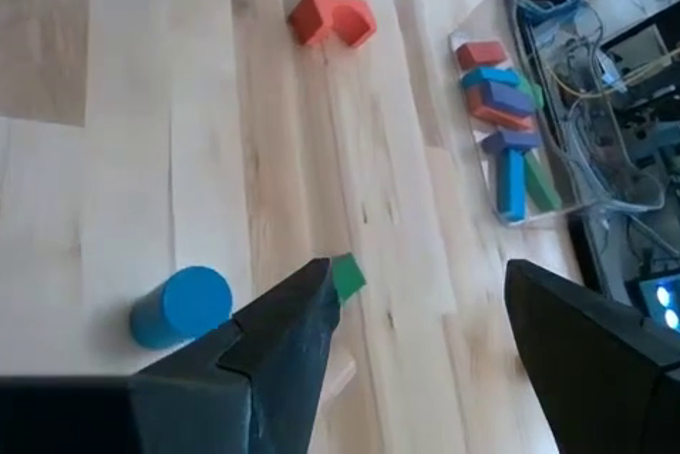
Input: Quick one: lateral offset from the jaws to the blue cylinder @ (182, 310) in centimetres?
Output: 9.3 centimeters to the left.
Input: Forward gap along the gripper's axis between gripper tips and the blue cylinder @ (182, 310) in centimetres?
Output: ~6.2 centimeters.
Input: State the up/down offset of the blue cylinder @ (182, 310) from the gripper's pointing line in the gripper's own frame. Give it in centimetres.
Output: 5.1 centimeters down.
